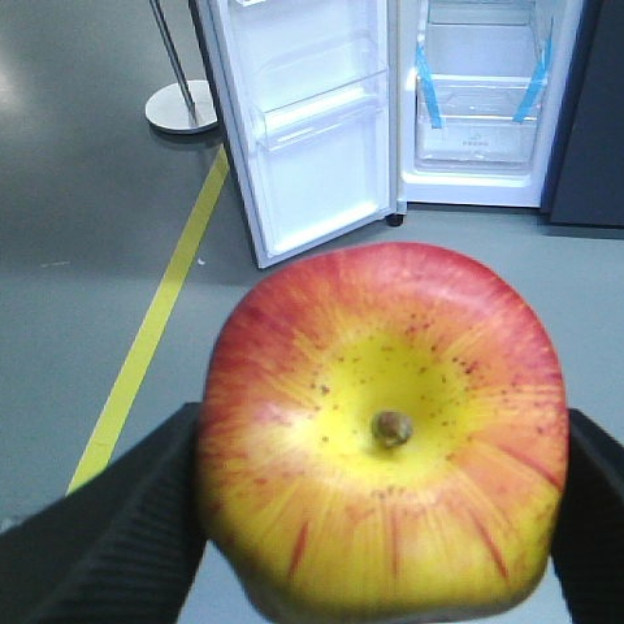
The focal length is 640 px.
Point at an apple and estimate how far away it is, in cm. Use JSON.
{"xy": [381, 468], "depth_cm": 9.0}
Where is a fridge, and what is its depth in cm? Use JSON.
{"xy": [364, 109], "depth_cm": 130.7}
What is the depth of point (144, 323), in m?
1.459
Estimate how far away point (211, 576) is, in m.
1.121
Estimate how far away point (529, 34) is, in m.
1.655
